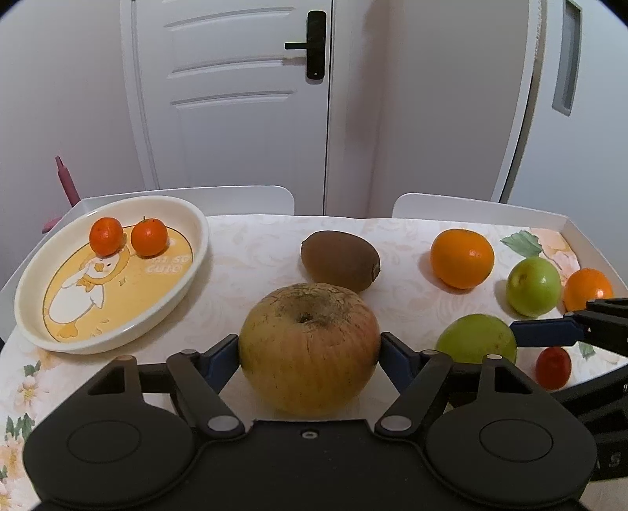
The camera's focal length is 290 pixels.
open gripper how much for the large yellow-brown apple, in centimeters?
The physical width of the large yellow-brown apple comes out to 6.5 cm.
Okay, the kiwi versus the large yellow-brown apple: which one's closer to the camera?
For the kiwi versus the large yellow-brown apple, closer to the camera is the large yellow-brown apple.
Along the viewing direction, how far away is the pink handle, in centimeters?
Looking through the camera, the pink handle is about 34.5 cm away.
